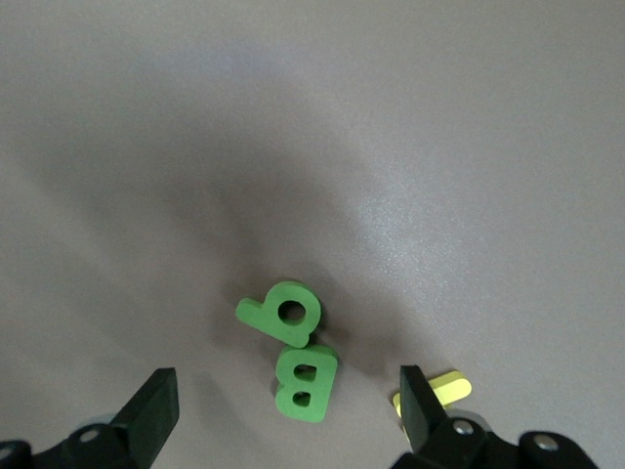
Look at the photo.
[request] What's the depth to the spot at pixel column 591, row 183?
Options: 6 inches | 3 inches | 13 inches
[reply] 6 inches
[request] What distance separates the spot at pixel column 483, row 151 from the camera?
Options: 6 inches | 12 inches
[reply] 6 inches
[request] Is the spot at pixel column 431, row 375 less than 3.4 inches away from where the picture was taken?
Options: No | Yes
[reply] No
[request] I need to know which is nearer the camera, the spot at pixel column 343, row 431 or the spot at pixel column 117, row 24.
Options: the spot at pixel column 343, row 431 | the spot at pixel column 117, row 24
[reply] the spot at pixel column 117, row 24
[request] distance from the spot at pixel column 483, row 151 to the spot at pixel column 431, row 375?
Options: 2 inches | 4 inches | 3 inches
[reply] 4 inches
